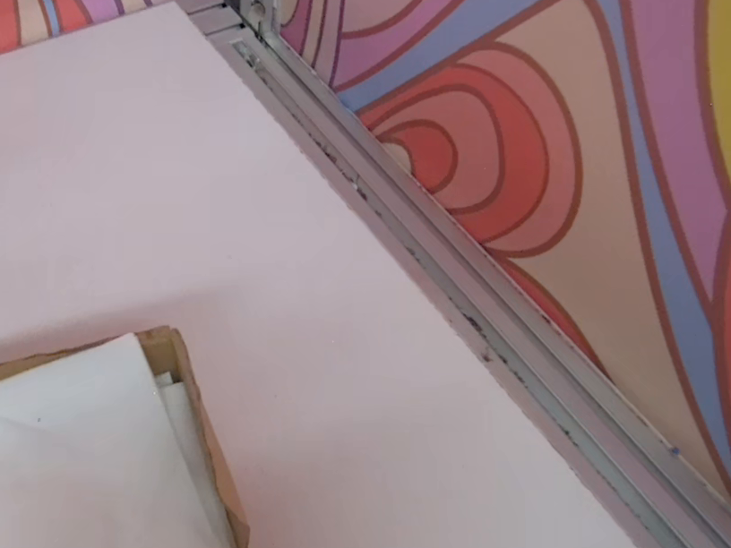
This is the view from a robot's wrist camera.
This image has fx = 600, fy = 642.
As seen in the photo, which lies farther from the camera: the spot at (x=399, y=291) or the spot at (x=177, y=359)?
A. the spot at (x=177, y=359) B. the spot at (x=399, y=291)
B. the spot at (x=399, y=291)
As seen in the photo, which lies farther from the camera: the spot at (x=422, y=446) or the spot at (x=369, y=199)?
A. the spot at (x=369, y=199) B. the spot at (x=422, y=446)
A. the spot at (x=369, y=199)
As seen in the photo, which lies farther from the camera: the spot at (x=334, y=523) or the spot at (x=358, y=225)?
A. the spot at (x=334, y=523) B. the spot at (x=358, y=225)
B. the spot at (x=358, y=225)
